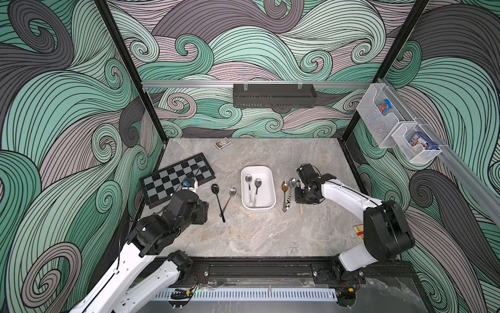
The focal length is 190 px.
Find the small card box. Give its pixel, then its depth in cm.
(222, 143), 119.1 cm
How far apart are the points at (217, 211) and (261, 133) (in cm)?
57.4
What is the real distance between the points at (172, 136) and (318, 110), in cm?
94.3
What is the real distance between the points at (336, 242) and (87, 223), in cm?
98.4
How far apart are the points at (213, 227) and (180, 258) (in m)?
0.227
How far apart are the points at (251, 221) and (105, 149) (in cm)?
69.0
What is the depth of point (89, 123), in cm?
67.9
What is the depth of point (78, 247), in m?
0.632
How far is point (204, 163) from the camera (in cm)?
106.6
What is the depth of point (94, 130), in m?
0.703
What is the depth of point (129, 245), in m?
0.433
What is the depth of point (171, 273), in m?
0.606
